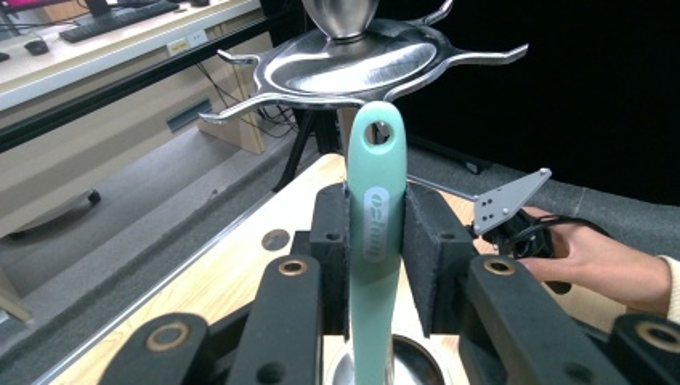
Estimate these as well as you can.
- farther of the point at column 419, row 138 and the point at column 335, row 271: point at column 419, row 138
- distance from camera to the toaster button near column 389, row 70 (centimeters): Not in this picture
- the handle near column 374, row 233 distance from lens (centimeters): 11.1
